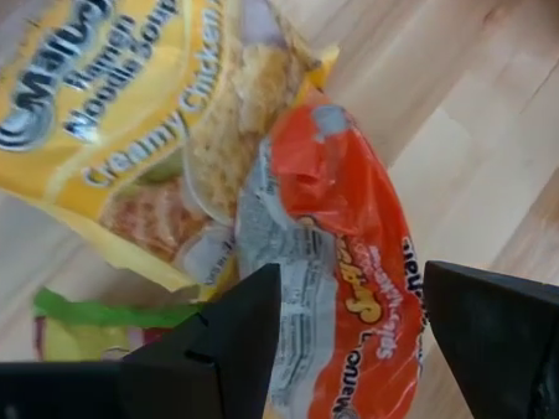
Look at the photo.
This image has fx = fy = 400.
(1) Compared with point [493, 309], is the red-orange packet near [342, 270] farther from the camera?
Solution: Yes.
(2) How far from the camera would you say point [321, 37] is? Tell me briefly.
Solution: 21.3 centimetres or so.
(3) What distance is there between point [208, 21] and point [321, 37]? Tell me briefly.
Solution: Estimated: 7.2 centimetres.
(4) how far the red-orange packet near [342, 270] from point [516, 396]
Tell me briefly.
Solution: Somewhere around 7.1 centimetres.
